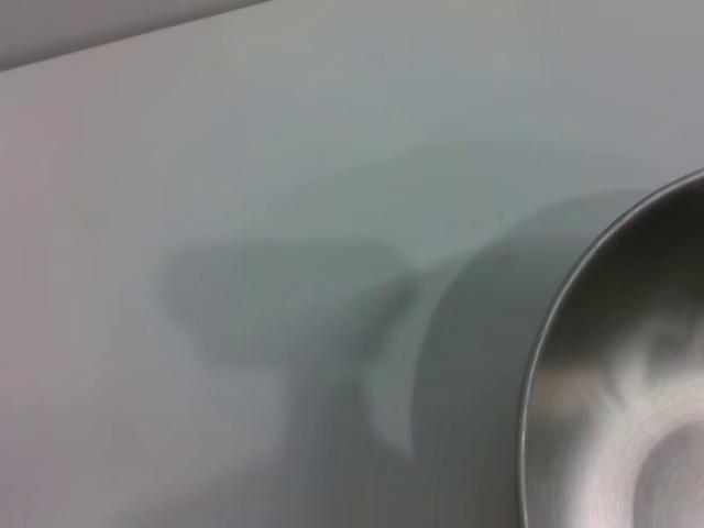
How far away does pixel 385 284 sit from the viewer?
0.332 m

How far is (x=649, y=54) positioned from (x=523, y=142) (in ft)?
0.297

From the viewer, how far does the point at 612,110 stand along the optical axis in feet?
1.160

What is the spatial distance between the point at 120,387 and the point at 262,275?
86 mm

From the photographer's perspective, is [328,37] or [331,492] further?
[328,37]

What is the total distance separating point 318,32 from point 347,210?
4.79 inches

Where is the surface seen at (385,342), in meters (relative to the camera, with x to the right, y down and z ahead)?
(0.020, 0.036, 0.320)

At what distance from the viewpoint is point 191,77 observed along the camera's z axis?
1.304 feet

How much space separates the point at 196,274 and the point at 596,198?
207 mm

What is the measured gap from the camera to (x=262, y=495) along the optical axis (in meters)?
0.298

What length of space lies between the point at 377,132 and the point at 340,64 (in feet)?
0.173

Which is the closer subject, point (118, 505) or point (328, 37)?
point (118, 505)

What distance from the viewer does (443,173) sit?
0.351 m

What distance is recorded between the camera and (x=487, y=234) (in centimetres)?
33.9

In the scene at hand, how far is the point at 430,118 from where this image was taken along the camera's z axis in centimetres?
36.5

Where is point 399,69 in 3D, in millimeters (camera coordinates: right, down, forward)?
(31, -111, 380)

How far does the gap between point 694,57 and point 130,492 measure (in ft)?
1.189

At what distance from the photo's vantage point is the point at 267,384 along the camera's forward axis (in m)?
0.317

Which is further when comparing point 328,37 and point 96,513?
point 328,37

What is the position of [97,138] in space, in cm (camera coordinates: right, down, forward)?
(-14.1, -7.4, 38.6)

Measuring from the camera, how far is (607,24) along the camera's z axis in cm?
37.7
